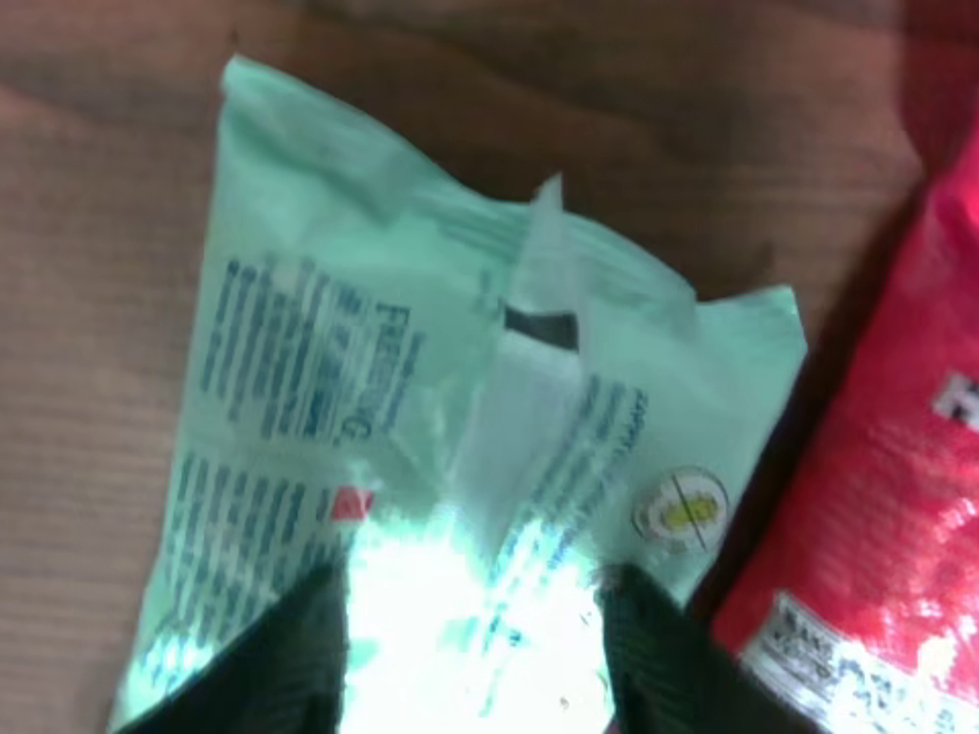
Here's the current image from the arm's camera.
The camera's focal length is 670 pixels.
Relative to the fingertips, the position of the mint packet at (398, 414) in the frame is higher.
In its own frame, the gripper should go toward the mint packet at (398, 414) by 0.4 in left and 1.0 in up.
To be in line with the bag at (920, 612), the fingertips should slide 2.4 in right.
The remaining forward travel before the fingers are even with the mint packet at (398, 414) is 0.4 in.
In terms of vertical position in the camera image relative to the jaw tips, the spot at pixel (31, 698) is further down.
